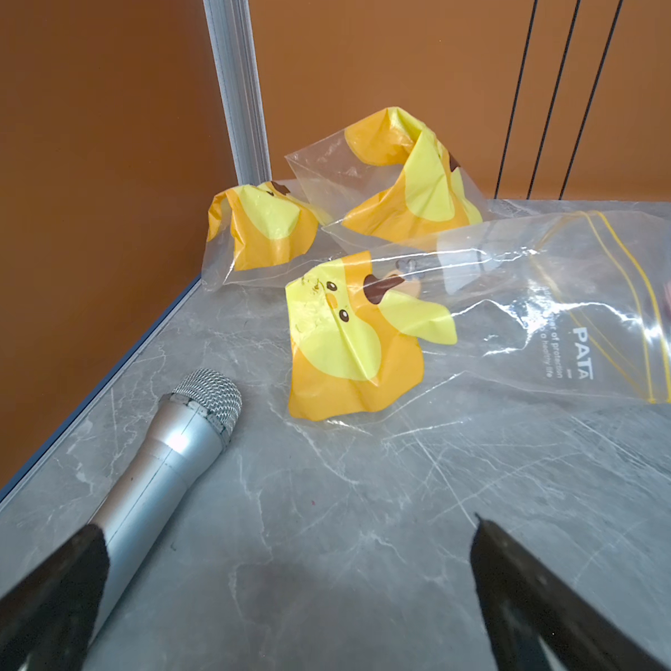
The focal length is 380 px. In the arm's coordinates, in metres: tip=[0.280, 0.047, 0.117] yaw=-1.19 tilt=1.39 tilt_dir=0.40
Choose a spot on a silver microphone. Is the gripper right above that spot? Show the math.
Silver microphone: at (171, 454)
Spot straight below the gripper: (313, 666)
Error right in the image: about -0.070 m
Error up in the image: about 0.075 m
Image right, in the arm's axes = (cos(yaw), sin(yaw)) = (cos(-1.19), sin(-1.19)) = (0.372, -0.928)
Image up, in the arm's axes = (-sin(yaw), cos(yaw)) = (0.928, 0.372)
Move = error right * image right + error up * image up = -0.070 * (0.372, -0.928) + 0.075 * (0.928, 0.372) = (0.044, 0.093) m
Target = tip + move = (0.280, 0.047) + (0.044, 0.093) = (0.324, 0.140) m
Length of the move = sqrt(0.044^2 + 0.093^2) = 0.103 m
Lined up (within 0.02 m)? 0.103 >= 0.02, so no
